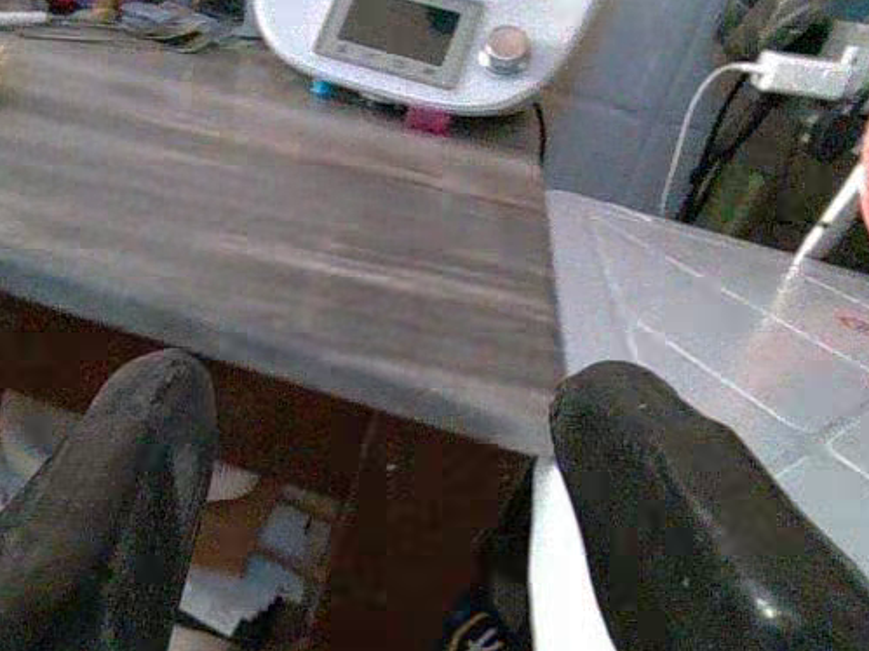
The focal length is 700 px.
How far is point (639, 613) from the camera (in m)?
0.076
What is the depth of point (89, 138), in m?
0.397
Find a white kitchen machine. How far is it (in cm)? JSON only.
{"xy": [457, 28], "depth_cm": 58.4}
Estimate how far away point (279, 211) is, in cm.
36.6
